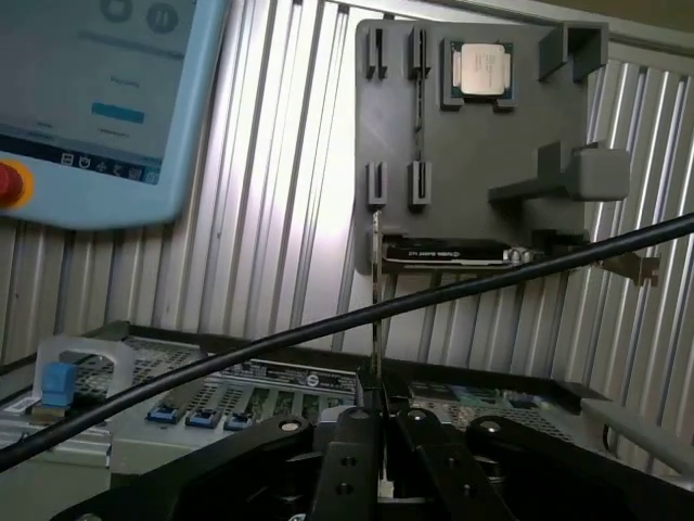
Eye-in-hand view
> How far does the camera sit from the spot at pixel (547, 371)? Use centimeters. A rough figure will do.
Somewhere near 39 cm.
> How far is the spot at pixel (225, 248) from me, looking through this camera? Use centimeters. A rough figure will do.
About 37 cm from the camera.
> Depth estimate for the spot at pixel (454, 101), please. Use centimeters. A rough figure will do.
Roughly 36 cm.
